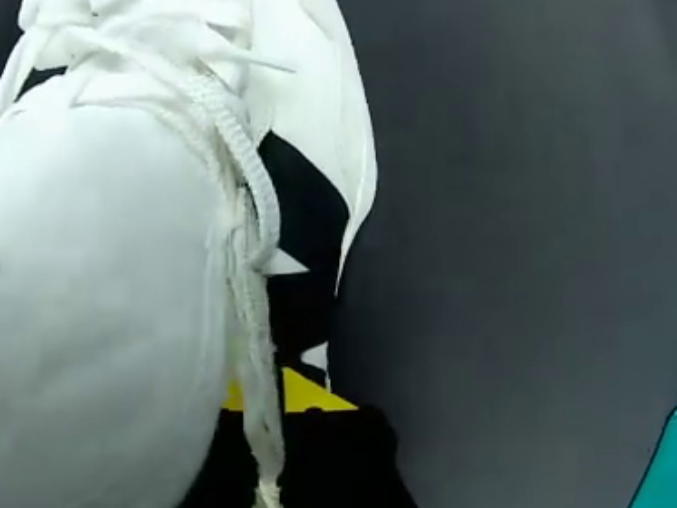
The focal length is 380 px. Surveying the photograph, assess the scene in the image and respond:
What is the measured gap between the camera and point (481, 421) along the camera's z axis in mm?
191

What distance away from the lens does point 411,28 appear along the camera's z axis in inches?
6.26

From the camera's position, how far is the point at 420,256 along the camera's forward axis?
174 mm

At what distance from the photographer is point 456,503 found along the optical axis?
0.20m

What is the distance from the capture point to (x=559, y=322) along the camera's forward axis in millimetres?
188

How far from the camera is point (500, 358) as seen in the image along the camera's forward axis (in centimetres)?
18.6

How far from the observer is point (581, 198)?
0.18m

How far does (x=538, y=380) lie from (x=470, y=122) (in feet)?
0.48

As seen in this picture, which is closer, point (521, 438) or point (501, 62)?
point (501, 62)

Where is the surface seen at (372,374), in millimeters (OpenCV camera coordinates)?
(18, 59, 180)

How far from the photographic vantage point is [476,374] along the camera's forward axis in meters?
0.19

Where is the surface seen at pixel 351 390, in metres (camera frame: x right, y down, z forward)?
(0.008, 0.067, 0.179)

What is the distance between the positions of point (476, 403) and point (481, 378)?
0.02m

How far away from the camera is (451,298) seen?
0.585 ft

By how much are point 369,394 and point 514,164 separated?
13.4 centimetres

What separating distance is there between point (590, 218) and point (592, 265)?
0.03 meters

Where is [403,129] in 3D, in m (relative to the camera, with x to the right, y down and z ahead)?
(0.031, -0.055, 0.165)

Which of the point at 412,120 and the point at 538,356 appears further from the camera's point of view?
the point at 538,356

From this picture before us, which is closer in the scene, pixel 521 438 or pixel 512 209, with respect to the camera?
pixel 512 209

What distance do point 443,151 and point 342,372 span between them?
0.11 m

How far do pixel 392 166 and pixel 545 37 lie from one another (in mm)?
125
